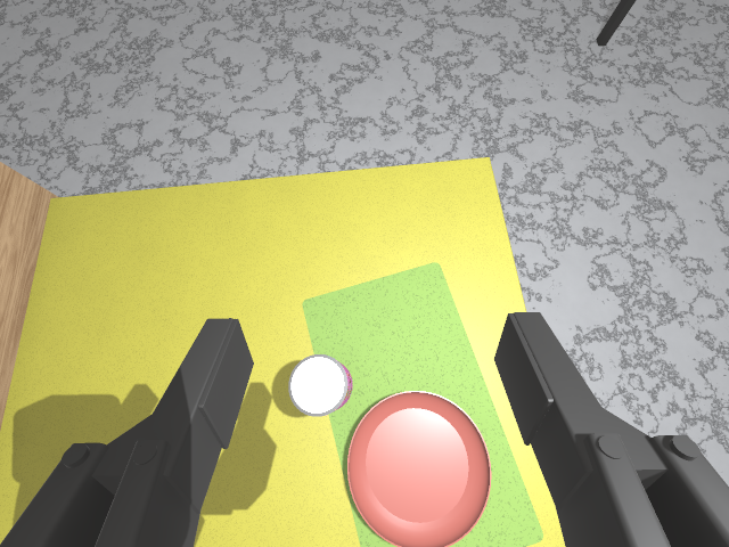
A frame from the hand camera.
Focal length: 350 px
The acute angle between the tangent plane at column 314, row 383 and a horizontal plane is 0°.
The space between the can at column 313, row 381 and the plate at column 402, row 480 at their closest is 3.2 cm.
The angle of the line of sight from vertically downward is 18°.
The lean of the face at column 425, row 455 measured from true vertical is 90°.
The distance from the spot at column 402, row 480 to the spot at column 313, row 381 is 20.3 cm.
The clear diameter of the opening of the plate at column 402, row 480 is 19.1 cm.
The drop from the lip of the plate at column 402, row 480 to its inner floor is 2.2 cm.
